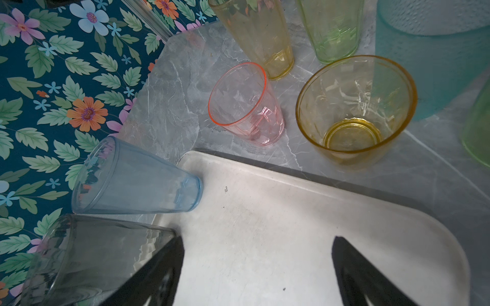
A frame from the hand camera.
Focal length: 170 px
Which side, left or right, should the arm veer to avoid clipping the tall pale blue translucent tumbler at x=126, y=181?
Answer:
Right
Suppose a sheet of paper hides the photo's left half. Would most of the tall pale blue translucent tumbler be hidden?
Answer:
Yes
